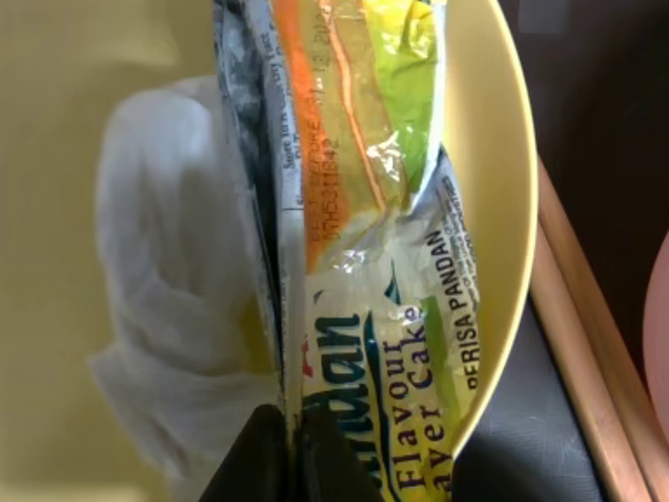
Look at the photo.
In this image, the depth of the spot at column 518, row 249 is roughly 108 mm.
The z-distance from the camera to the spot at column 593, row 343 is 129 mm.
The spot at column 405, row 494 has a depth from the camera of 97 mm.
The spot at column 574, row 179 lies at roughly 134 mm from the camera.
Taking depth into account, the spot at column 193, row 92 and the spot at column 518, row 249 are 67 mm apart.
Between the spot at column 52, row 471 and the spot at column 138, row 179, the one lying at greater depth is the spot at column 52, row 471.
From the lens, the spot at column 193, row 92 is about 101 mm away.
